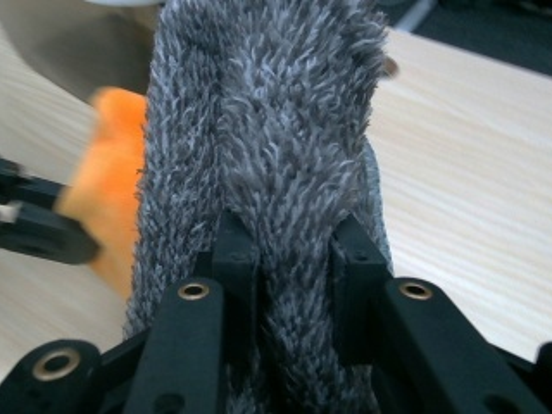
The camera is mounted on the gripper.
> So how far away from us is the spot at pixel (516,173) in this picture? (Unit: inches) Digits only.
12.8
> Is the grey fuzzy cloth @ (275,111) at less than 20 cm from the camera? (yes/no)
Yes.
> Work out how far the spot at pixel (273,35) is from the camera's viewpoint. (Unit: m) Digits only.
0.081
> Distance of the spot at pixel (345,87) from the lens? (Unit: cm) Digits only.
8.3
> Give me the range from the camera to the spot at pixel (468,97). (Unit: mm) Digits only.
384
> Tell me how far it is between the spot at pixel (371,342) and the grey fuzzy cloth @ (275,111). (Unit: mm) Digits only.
52
